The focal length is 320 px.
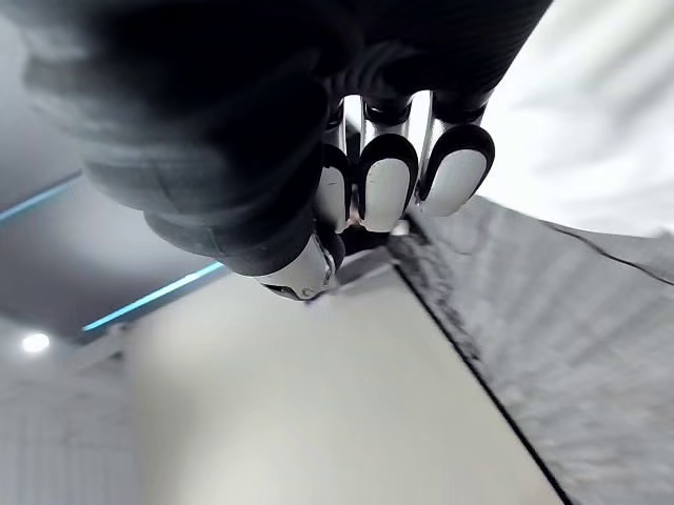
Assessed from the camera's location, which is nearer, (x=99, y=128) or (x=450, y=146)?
(x=99, y=128)

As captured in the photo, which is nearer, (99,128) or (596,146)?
(99,128)

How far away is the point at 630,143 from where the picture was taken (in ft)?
0.878

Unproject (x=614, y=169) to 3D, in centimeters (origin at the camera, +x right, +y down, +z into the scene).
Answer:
(26.1, -8.7, 28.9)

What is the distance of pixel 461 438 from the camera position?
2206mm

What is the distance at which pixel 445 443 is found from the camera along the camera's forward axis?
86.66 inches

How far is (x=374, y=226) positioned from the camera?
133mm

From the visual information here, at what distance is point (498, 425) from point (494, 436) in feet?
0.294

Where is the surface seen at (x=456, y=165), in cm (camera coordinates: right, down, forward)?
(4.4, -3.5, 11.0)

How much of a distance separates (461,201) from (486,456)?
2586 mm

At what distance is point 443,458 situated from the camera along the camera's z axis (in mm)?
2151

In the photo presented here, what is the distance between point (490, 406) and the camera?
2.160 m

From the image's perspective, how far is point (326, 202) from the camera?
112 mm

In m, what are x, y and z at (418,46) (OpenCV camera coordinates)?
(0.019, -0.046, 0.067)

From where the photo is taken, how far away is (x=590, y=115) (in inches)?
9.97

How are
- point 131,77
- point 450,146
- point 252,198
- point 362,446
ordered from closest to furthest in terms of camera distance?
point 131,77, point 252,198, point 450,146, point 362,446

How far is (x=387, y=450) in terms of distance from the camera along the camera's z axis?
2217 mm

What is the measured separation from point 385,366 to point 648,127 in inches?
98.78

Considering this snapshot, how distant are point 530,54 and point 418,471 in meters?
2.474

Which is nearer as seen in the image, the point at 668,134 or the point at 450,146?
the point at 450,146

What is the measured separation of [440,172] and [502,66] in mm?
38

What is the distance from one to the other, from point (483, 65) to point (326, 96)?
0.139ft

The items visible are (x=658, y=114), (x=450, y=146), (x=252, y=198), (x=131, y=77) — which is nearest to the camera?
(x=131, y=77)
